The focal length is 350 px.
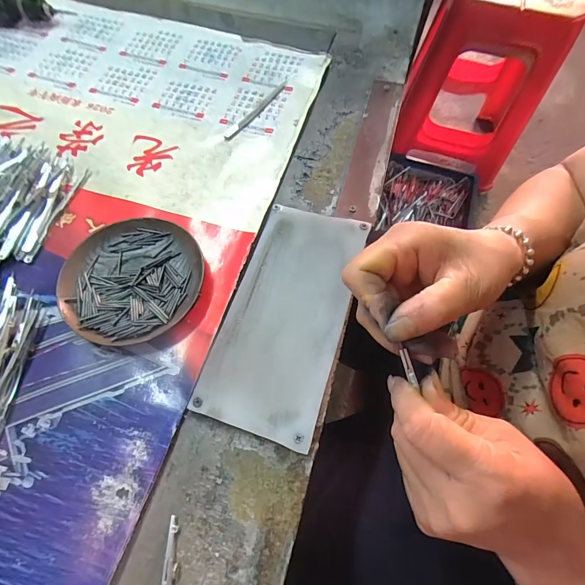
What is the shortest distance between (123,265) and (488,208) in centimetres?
119.0

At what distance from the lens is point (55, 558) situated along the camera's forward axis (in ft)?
0.748

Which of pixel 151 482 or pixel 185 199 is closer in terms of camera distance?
pixel 151 482

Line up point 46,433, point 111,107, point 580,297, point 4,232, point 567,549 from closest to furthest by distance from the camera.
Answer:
1. point 567,549
2. point 580,297
3. point 46,433
4. point 4,232
5. point 111,107

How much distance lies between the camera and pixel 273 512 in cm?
24.0

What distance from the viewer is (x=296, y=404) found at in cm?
26.0

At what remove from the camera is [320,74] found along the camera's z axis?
420 mm

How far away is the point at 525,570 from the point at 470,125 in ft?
5.055

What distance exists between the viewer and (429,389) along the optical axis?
0.662ft

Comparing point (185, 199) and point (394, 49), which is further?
point (394, 49)

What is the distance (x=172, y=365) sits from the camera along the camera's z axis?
27.9 centimetres

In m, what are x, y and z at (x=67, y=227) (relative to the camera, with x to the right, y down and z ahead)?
(-0.214, -0.062, 0.336)

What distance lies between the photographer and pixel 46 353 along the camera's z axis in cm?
28.5

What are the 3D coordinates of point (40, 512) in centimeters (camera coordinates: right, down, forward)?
(-17.1, 14.9, 23.9)

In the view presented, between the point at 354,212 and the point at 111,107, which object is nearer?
the point at 354,212

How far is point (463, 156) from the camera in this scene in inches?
42.94

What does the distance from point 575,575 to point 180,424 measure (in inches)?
9.82

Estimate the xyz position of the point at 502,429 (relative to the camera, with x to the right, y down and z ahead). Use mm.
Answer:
(118, 77, 198)

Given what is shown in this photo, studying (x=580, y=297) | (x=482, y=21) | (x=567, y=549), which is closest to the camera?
(x=567, y=549)

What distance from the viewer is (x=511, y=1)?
837 mm

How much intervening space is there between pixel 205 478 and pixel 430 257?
0.212 m

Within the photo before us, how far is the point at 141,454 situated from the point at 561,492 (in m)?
0.253

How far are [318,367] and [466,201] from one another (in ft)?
3.329
